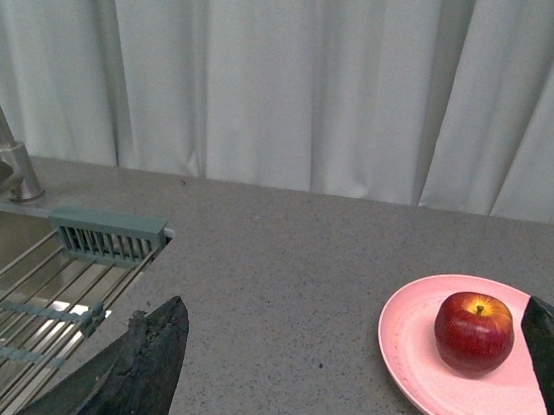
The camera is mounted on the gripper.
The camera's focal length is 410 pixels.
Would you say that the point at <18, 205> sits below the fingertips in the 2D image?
no
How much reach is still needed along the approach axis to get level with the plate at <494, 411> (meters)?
about 0.173 meters
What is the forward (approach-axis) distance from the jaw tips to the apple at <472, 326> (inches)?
about 8.4 inches
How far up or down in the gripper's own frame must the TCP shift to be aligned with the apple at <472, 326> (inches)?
8.0 inches down
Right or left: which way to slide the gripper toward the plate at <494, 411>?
right
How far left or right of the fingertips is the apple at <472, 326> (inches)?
5.6 inches right
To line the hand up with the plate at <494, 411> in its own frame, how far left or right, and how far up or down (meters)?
0.166 meters right and 0.277 meters down
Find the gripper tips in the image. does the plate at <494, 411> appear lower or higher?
lower
